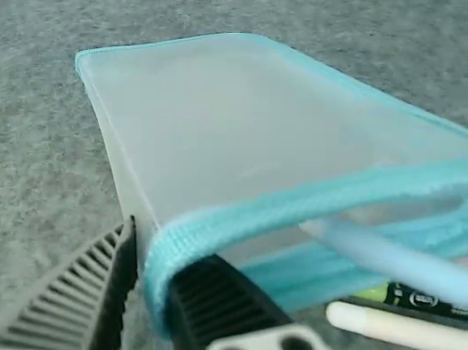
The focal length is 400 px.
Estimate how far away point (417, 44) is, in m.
0.28
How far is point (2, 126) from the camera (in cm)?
25.3
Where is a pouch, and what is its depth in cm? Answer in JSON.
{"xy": [239, 140], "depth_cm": 21.0}
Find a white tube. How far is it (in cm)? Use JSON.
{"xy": [382, 325], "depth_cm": 17.0}
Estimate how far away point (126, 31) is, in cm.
30.7
